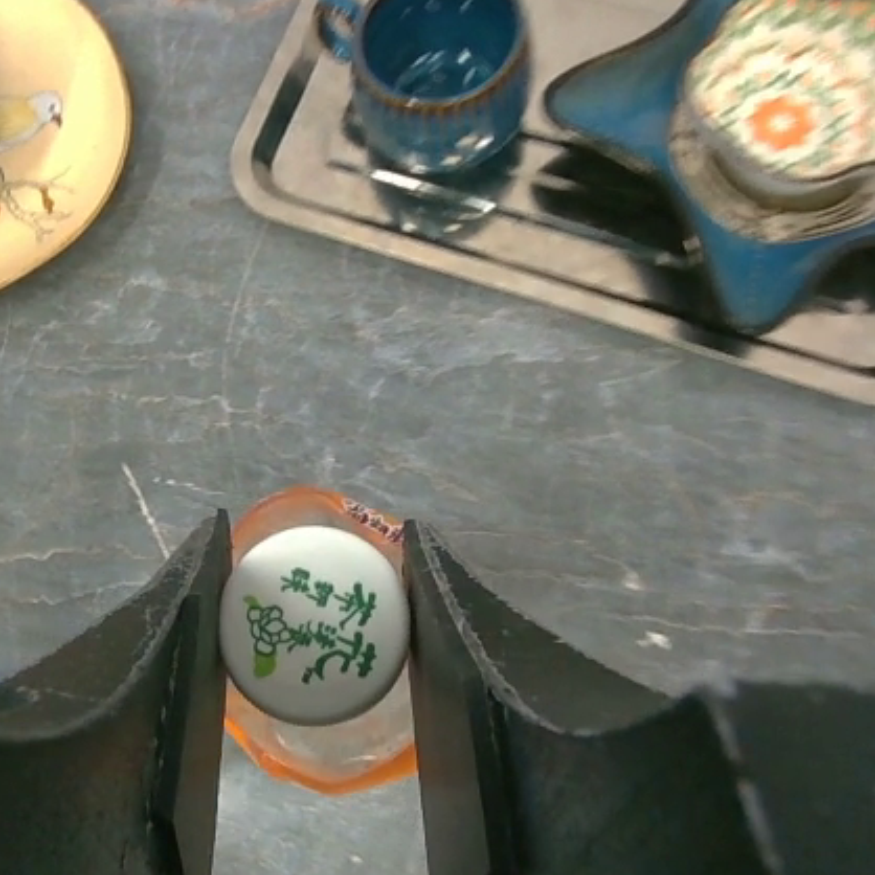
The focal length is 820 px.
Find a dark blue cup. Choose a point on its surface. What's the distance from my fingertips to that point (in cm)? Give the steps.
Where the fingertips would meet: pixel (320, 541), depth ≈ 14.9 cm
Dark blue cup: pixel (434, 49), depth ≈ 38.5 cm
Forward = object depth - fingertip depth = 38.5 - 14.9 = 23.6 cm
Right of the fingertips ≈ 5.1 cm
Down from the fingertips ≈ -19.9 cm
Total distance = √(forward² + right² + down²) = √(23.6² + 5.1² + (-19.9)²) = 31.3 cm
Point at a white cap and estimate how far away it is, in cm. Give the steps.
Pixel: (315, 612)
Edge pixels: (315, 526), (315, 725)
Span in pixels = 725 - 526 = 199 px
Actual span ≈ 2.9 cm
Depth = focal length × actual span / span in pixels = 820 × 2.9 / 199 = 11.9 cm
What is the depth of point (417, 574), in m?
0.12
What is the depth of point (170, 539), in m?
0.39
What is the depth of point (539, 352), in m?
0.38
